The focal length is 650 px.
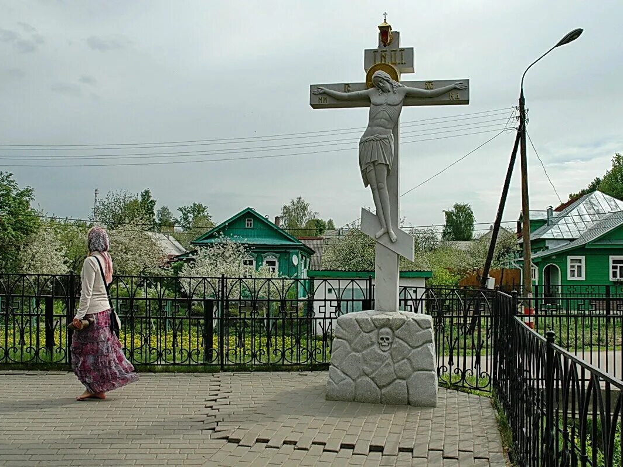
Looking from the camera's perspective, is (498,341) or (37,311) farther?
(37,311)

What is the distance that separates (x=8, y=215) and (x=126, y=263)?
840 centimetres

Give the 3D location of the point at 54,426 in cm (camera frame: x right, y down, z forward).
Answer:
(-236, 177, 592)

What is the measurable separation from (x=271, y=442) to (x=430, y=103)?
156 inches

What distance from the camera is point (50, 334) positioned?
29.7 feet

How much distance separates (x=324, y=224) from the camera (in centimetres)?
7388

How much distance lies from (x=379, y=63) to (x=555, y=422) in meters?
4.92

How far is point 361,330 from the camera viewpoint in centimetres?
678

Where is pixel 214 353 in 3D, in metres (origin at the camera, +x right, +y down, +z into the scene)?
(-1.49, 1.83, 9.87)

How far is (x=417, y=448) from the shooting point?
17.0ft

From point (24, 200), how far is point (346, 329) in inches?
851

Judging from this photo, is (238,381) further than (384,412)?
Yes

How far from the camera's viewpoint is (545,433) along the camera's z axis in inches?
138

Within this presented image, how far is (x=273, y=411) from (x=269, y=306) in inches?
117

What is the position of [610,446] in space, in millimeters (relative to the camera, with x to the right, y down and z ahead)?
(1004, 716, 2176)

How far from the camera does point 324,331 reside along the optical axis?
358 inches

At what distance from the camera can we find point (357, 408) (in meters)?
6.49

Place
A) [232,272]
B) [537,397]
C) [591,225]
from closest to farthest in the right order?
1. [537,397]
2. [232,272]
3. [591,225]

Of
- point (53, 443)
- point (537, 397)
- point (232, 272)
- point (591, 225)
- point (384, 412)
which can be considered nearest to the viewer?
point (537, 397)

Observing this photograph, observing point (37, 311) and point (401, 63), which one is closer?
point (401, 63)

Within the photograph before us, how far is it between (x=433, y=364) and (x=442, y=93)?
9.52 ft

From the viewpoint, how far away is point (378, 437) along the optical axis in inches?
214

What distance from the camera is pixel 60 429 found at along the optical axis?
5.80 m
